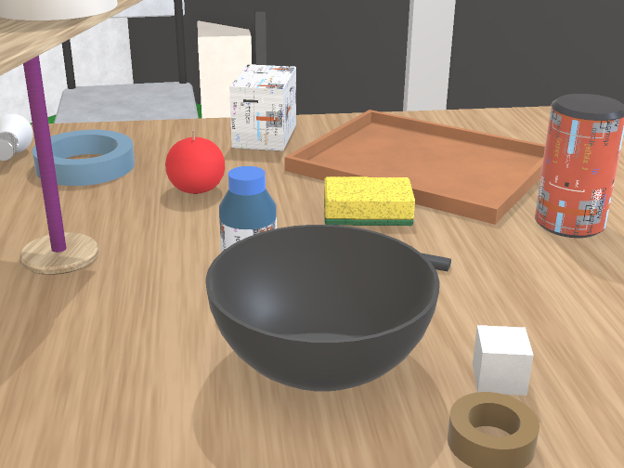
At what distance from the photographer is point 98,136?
3.097 feet

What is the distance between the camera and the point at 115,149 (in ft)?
2.966

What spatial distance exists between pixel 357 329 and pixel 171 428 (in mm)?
165

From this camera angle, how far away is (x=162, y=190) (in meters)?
0.864

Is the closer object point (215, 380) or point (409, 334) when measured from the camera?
point (409, 334)

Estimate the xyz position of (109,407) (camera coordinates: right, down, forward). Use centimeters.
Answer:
(-13.6, 11.6, 54.8)

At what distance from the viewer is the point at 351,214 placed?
2.587 feet

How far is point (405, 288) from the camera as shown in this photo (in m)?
0.611

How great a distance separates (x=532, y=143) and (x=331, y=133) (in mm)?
232

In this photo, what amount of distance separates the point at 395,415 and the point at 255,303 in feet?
0.464

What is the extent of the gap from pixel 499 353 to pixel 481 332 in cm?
2.5

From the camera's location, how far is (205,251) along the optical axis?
0.745m

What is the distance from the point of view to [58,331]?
2.055ft

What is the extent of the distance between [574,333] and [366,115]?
48.3 centimetres

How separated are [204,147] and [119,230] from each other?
12.4 centimetres

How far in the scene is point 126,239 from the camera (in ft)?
2.509

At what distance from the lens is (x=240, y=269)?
614 millimetres

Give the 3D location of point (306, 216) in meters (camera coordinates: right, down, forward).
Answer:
(-0.005, -0.017, 0.811)

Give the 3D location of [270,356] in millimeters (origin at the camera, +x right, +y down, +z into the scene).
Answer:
(-26, 76, 512)
